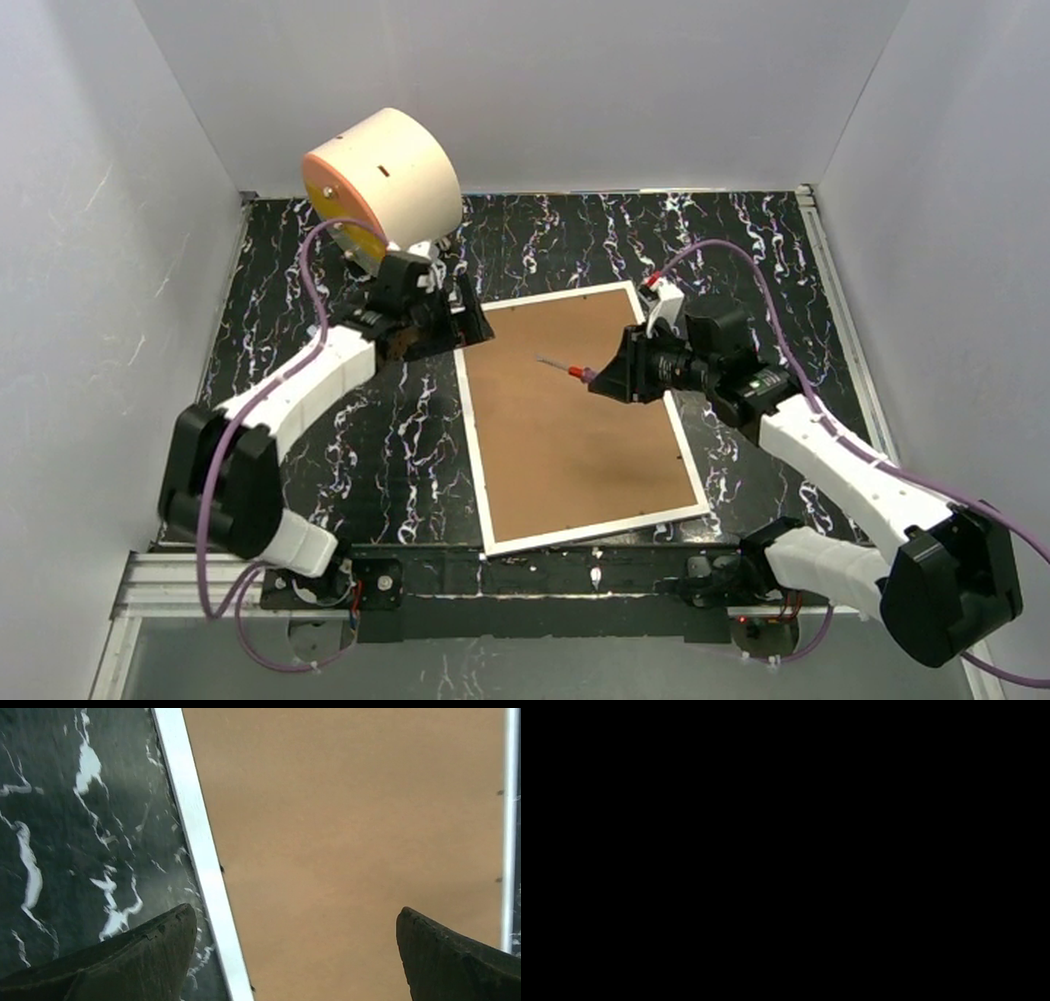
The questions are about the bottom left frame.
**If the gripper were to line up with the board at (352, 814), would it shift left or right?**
right

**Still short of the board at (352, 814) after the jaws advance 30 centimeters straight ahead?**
No.

